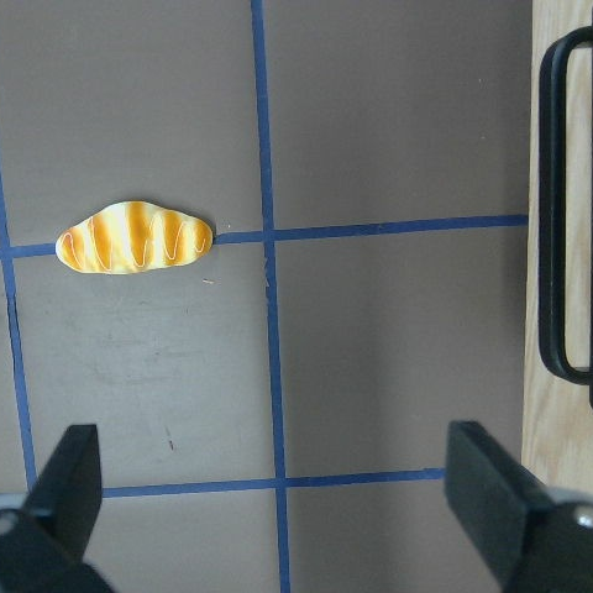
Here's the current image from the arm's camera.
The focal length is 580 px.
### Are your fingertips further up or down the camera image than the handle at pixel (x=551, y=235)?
In the camera image, the fingertips appear further down.

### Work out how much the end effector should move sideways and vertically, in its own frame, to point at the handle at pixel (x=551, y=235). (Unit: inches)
It's 6.3 inches right and 1.5 inches up.

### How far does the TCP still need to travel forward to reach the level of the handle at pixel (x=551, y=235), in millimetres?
171 millimetres ahead.

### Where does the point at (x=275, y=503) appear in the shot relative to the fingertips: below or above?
The point at (x=275, y=503) appears below the fingertips in the shot.

